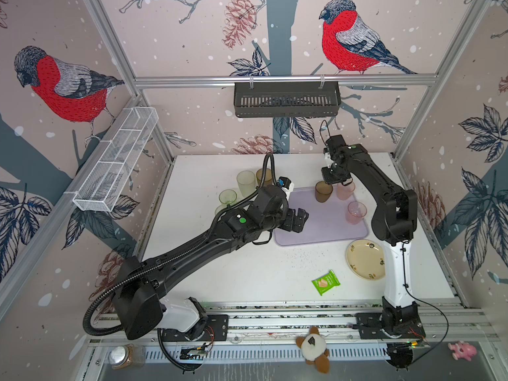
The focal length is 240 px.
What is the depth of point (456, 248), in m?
0.90
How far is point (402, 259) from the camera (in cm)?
61.7
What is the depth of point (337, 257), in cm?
89.4
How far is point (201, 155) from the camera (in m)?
1.25
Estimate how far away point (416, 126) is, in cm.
110.5
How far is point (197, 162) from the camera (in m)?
1.22
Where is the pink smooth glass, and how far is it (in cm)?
(353, 216), 92.2 cm
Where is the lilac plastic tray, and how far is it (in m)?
(327, 222), 0.985 m
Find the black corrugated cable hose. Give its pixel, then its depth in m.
(257, 191), 0.583 m
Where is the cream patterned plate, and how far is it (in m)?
(365, 258), 0.873 m
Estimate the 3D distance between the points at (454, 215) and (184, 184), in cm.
110.8
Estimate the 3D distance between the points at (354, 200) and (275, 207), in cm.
57.6
